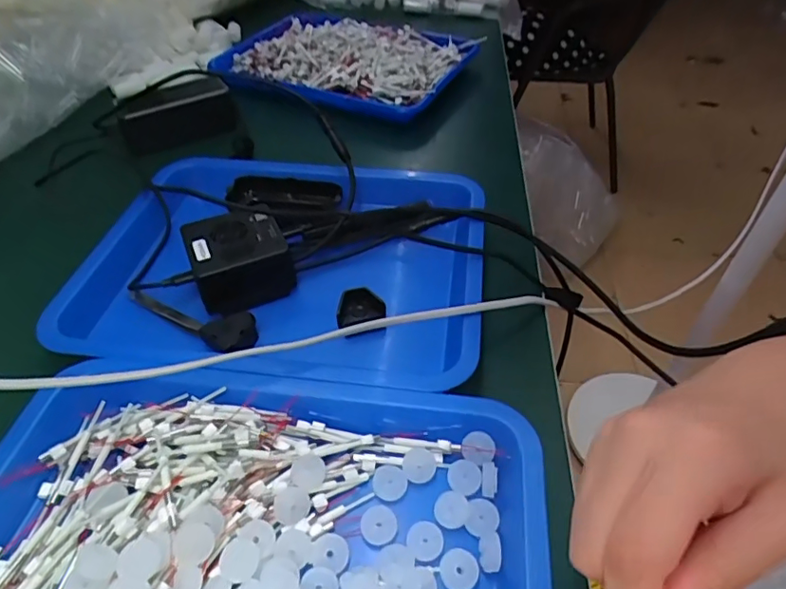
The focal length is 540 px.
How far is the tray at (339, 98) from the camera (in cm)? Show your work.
Edges: (209, 67), (479, 47)
Real size: about 35.9 cm
Apparent size = sqrt((479 - 209)^2 + (67 - 47)^2) = 271 px
Depth = focal length * real size / apparent size = 540 * 35.9 / 271 = 71.5 cm
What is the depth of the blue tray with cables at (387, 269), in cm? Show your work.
Edges: (41, 311), (481, 342)
Real size: about 37.8 cm
Apparent size = sqrt((481 - 41)^2 + (342 - 311)^2) = 441 px
Depth = focal length * real size / apparent size = 540 * 37.8 / 441 = 46.3 cm
